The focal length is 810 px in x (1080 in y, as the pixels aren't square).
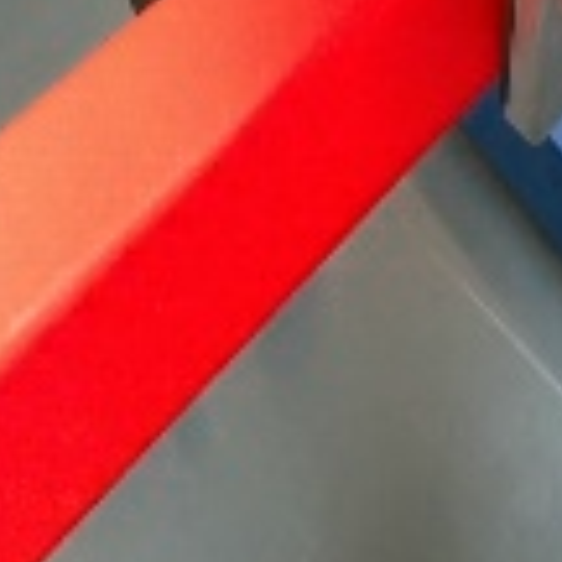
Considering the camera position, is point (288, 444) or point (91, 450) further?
point (288, 444)

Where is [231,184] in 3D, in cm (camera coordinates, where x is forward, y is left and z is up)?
(10.6, 0.6, 0.9)

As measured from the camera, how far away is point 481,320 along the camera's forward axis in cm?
32.5

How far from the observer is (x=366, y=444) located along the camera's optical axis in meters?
0.316

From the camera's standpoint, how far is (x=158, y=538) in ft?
1.044

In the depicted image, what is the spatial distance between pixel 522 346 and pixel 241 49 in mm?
238

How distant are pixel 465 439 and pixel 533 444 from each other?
2.6cm

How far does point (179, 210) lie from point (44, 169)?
0.67 inches

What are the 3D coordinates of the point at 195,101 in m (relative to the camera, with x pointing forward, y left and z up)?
(0.105, 0.011, 0.017)

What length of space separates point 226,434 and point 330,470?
0.042m

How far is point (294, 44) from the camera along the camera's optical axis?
0.106 m

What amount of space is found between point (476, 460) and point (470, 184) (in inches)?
3.58

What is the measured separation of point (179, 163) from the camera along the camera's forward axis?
10.2cm

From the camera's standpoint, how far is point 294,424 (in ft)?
1.063

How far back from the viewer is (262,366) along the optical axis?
1.097ft

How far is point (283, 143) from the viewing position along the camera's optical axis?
108mm

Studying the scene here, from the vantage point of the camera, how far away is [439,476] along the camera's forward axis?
307 mm

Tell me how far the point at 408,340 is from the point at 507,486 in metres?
0.057

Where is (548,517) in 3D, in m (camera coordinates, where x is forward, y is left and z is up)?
(0.295, -0.098, -0.065)
